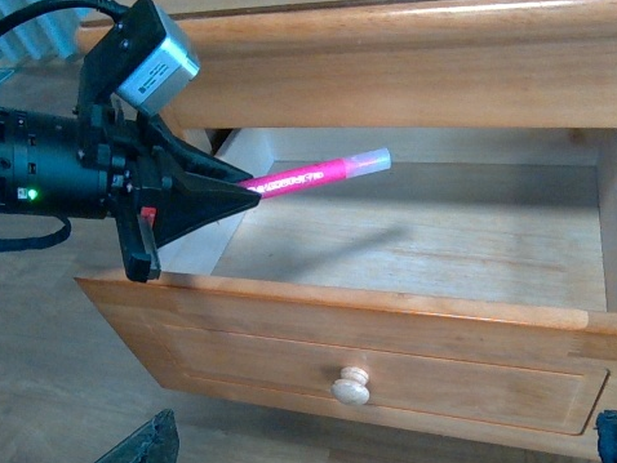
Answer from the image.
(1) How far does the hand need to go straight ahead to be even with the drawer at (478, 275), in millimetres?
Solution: That'd be 303 millimetres.
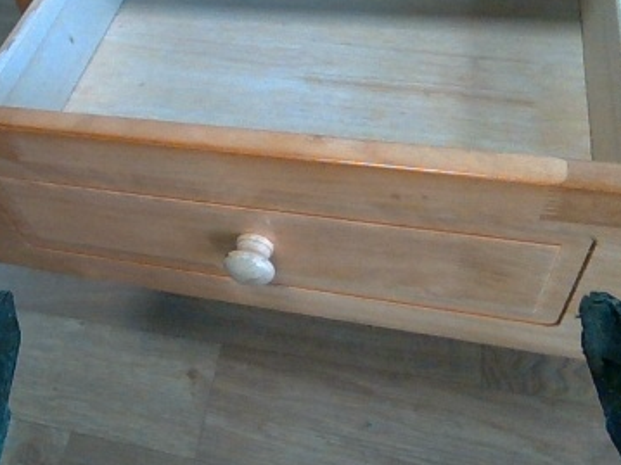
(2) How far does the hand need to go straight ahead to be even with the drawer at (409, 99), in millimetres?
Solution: That'd be 316 millimetres.
